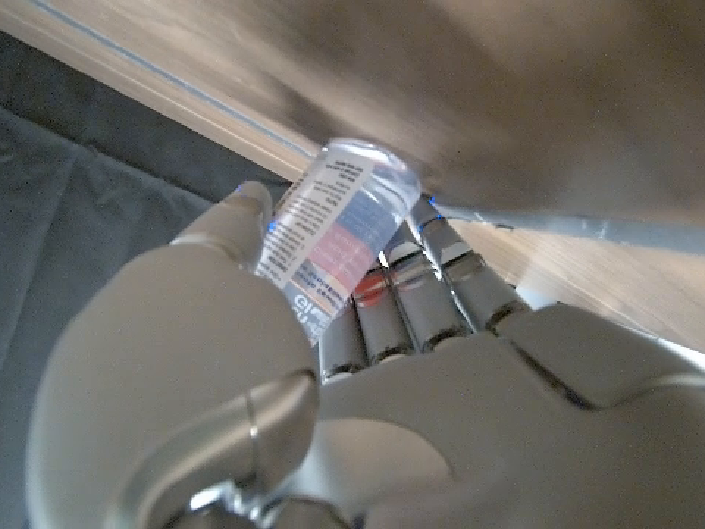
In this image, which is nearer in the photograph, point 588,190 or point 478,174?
point 588,190

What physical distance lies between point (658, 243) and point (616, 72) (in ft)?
0.233

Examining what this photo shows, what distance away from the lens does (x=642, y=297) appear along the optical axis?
0.533ft

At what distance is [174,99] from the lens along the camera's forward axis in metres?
0.259

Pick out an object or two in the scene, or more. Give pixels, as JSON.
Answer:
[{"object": "clear bottle", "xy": [334, 229]}]

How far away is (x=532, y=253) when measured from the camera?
0.591 ft

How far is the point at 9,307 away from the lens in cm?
40.6

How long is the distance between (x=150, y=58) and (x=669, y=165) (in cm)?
20.4

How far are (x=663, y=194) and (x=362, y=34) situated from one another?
0.071 metres

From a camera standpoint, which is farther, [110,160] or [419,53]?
[110,160]

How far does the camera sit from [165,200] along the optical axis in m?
0.430

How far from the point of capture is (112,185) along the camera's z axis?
1.347ft

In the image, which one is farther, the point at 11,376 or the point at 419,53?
the point at 11,376

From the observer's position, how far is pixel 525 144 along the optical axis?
7.8 cm

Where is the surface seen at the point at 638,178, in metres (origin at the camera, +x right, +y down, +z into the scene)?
(0.060, -0.016, 0.070)

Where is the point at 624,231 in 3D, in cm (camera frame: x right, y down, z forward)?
(8.0, -0.9, 9.8)

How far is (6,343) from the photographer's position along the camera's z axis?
0.413 metres
